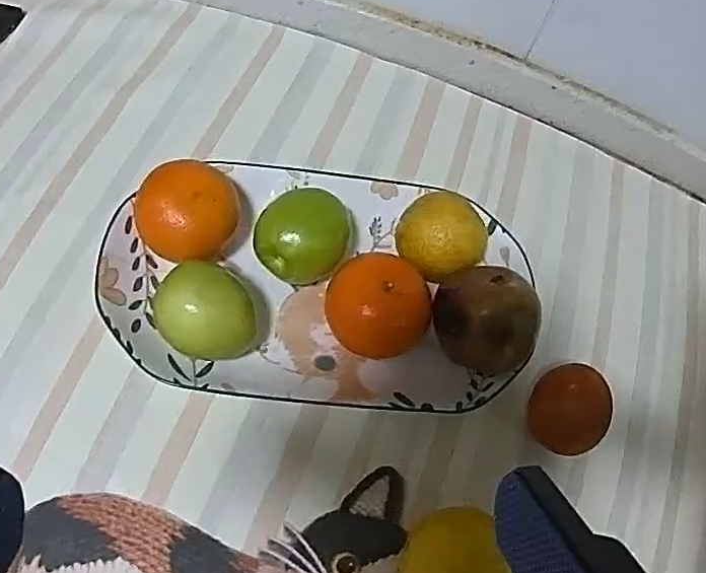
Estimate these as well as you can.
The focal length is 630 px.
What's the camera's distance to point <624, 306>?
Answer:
17.6 inches or so.
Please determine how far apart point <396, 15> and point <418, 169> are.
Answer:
approx 5.4 inches
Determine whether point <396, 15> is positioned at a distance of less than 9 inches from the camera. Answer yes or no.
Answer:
No
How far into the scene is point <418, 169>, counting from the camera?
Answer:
Maybe 18.4 inches.
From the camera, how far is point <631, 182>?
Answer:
Depth: 20.0 inches.
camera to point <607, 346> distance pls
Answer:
Somewhere near 16.8 inches.
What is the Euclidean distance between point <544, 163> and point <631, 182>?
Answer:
~3.5 inches
